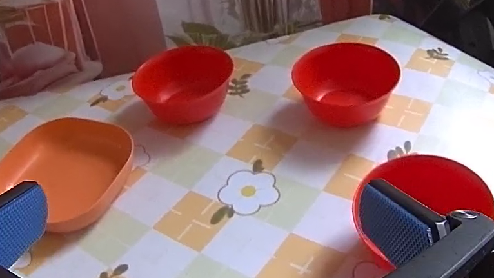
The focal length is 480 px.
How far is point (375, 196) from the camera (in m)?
0.124
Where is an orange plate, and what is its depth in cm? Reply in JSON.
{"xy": [80, 160], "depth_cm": 53.0}
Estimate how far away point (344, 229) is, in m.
0.399
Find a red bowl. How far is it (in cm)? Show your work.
Pixel: (345, 81)
Edges: (293, 84), (396, 84)
Size in pixels = 396 - 293 = 103 px
Physical size ≈ 11.6 cm
Distance = focal length × physical size / size in pixels = 480 × 11.6 / 103 = 54.1 cm
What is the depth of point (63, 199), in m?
0.483
